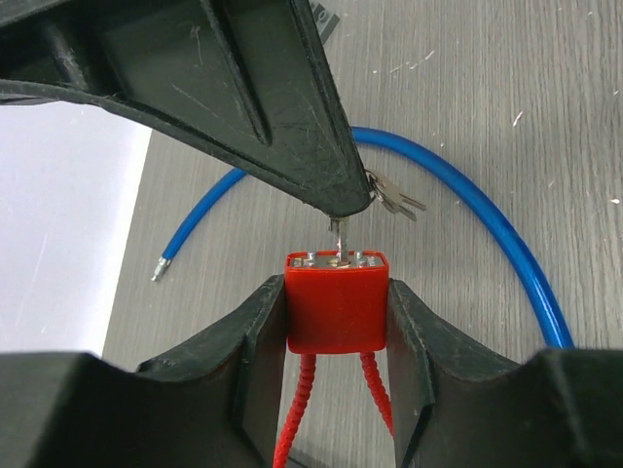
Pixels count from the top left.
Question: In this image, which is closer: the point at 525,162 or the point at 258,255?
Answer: Closer: the point at 525,162

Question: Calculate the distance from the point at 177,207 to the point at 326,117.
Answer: Around 437 mm.

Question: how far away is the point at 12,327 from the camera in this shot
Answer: Somewhere near 533 mm.

